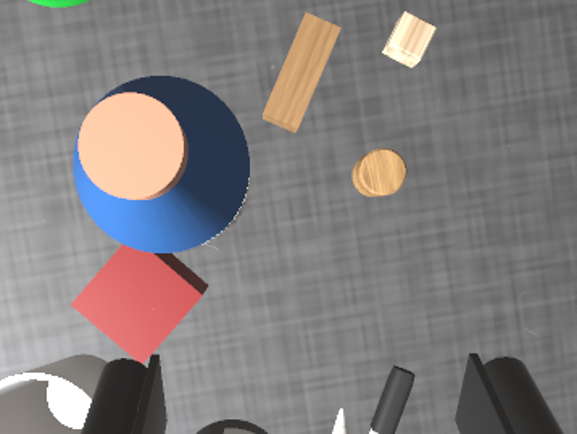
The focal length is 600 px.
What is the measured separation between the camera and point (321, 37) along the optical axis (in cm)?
35.6

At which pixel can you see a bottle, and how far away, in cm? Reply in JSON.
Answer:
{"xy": [153, 157], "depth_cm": 17.1}

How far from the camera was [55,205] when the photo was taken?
36.3 cm

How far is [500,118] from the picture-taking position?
381 mm

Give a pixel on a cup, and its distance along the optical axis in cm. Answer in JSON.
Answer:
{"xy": [29, 425], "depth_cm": 33.1}

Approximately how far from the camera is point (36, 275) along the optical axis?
362 mm

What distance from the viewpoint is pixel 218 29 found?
37.0cm

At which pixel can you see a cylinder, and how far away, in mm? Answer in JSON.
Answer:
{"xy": [379, 173], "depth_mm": 347}

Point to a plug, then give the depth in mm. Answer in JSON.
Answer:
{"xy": [389, 410], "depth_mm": 361}

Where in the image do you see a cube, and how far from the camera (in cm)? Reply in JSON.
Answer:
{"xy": [139, 299], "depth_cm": 31.6}

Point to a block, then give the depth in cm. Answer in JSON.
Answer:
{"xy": [300, 73], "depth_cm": 35.5}

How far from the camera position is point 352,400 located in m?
0.374

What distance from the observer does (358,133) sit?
0.375 metres

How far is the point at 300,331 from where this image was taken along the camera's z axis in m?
0.372
